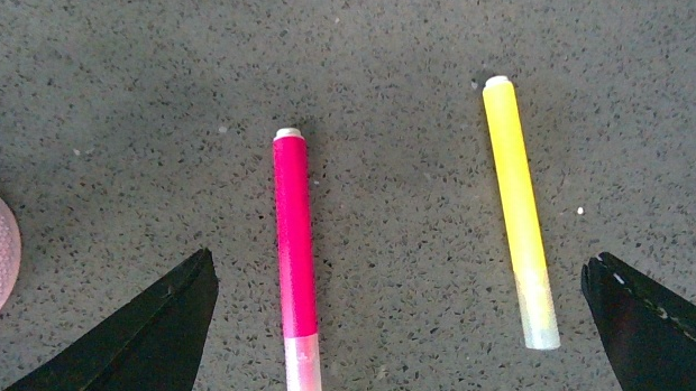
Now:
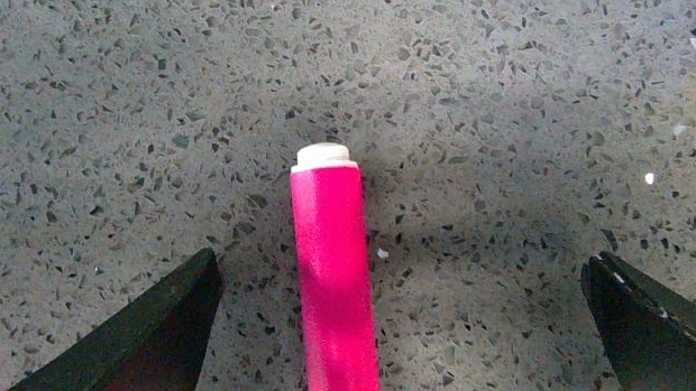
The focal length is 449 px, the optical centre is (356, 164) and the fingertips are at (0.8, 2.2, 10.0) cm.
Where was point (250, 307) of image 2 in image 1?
[252, 206]
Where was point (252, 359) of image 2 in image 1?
[252, 230]
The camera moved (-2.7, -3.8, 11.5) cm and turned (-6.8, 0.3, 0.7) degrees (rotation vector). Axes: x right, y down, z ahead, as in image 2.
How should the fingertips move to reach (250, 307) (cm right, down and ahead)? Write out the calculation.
In image 1: (252, 206)
Lens distortion: small
Without the rotation = (252, 206) rotated by (6.8, -0.3, -0.7) degrees = (250, 154)
Parallax in y = 154 - 307 = -153 px
Pixels from centre = 154 - 164 = -10 px
Depth = (focal length * move down - pixels from centre * move ahead) / parallax = (449 * (-3.8) - (-10) * 11.5) / (-153) = (-1706.2 - (-115)) / (-153) = -1591.2 / (-153) = 10.4 cm
Right of the camera = (x - centre x) * depth / focal length = (250 - 356) * 10.4 / 449 = -2.5 cm
Down from the camera = (y - centre y) * depth / focal length = (307 - 164) * 10.4 / 449 = 3.3 cm
Offset = (right, down, depth) - fingertips = (-2.5, 3.3, 10.4) - (0.8, 2.2, 10.0) = (-3.3, 1.1, 0.4) cm
Is that point where the fingertips would close? maybe
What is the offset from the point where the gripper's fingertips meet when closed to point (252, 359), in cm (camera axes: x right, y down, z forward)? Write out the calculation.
In image 1: (252, 230)
Lens distortion: small
Without the rotation = (252, 230) rotated by (6.8, -0.3, -0.7) degrees = (251, 178)
Parallax in y = 178 - 359 = -181 px
Pixels from centre = 178 - 164 = 14 px
Depth = (focal length * move down - pixels from centre * move ahead) / parallax = (449 * (-3.8) - 14 * 11.5) / (-181) = (-1706.2 - 161) / (-181) = -1867.2 / (-181) = 10.3 cm
Right of the camera = (x - centre x) * depth / focal length = (252 - 356) * 10.3 / 449 = -2.4 cm
Down from the camera = (y - centre y) * depth / focal length = (359 - 164) * 10.3 / 449 = 4.5 cm
Offset = (right, down, depth) - fingertips = (-2.4, 4.5, 10.3) - (0.8, 2.2, 10.0) = (-3.2, 2.3, 0.3) cm
Is that point where the fingertips would close? no
